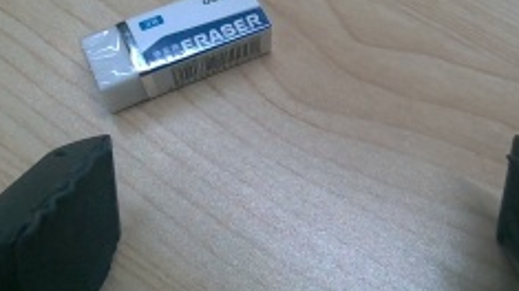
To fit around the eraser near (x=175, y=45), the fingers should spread 19 mm.
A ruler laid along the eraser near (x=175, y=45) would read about 44 mm.
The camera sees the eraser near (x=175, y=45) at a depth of 115 mm.
